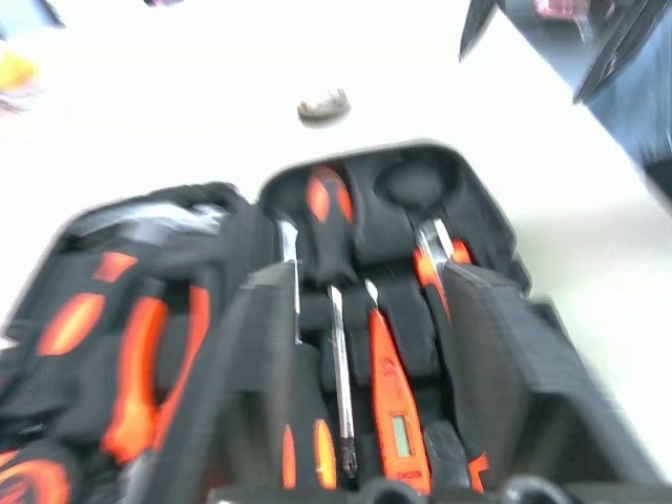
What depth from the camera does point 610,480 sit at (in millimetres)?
64

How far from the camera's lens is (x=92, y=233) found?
27.6 cm

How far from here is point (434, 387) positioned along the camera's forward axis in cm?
18.8

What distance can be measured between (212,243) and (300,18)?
0.35m

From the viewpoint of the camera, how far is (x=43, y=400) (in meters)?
0.20

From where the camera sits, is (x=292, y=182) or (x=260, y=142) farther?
(x=260, y=142)

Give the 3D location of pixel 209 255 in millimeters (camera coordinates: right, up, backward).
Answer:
(-76, -1, -252)

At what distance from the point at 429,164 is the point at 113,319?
0.21 m

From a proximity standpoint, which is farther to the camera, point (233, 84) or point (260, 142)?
point (233, 84)

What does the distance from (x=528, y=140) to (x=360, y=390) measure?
22.1cm

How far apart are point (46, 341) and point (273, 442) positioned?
0.687 ft

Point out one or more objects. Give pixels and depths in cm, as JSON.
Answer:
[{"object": "pale table", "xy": [189, 95], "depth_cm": 40.2}]

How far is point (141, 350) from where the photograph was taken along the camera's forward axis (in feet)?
0.70

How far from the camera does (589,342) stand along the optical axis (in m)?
0.20

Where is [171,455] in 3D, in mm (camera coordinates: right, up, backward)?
(-26, -32, -66)

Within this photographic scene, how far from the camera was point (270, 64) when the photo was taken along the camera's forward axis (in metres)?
0.42

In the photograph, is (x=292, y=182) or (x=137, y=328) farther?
(x=292, y=182)

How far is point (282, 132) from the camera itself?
336 mm
